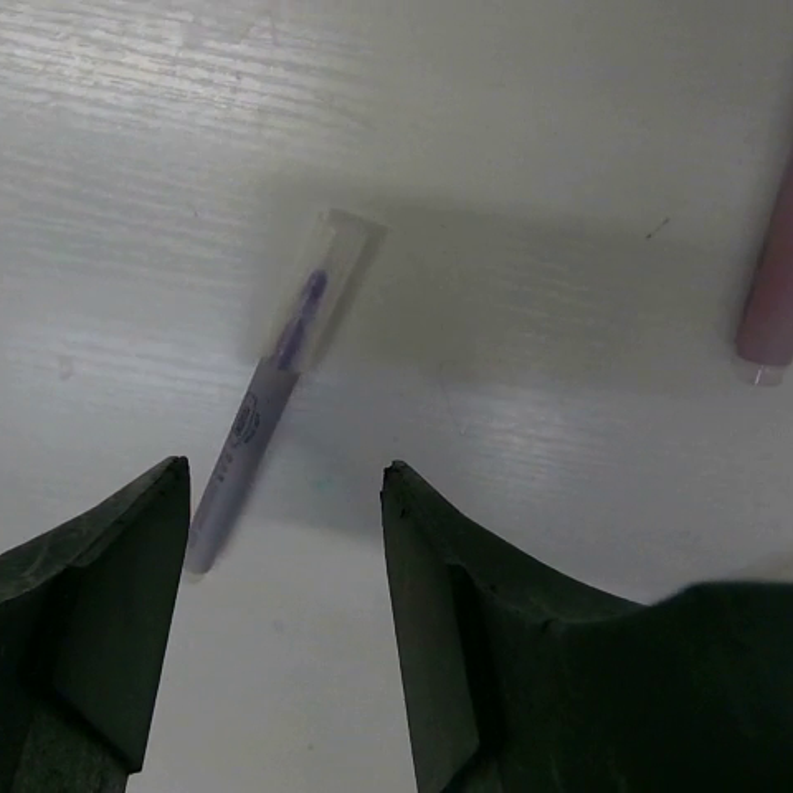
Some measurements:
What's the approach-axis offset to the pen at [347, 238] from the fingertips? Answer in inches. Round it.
2
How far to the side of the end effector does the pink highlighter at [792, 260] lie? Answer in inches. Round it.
4 right
